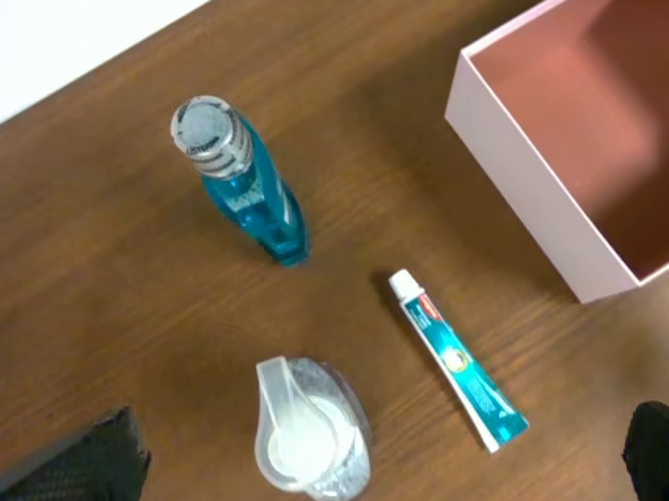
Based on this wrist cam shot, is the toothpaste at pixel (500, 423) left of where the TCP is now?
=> No.
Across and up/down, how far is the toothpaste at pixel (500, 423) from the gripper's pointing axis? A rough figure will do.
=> Right by 3 in / down by 8 in.
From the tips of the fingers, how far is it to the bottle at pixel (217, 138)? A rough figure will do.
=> Approx. 7 in.
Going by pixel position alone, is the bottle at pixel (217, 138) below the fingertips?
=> No.
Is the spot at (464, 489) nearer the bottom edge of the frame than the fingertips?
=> Yes.
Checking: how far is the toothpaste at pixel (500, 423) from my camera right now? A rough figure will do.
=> Approx. 15 in.
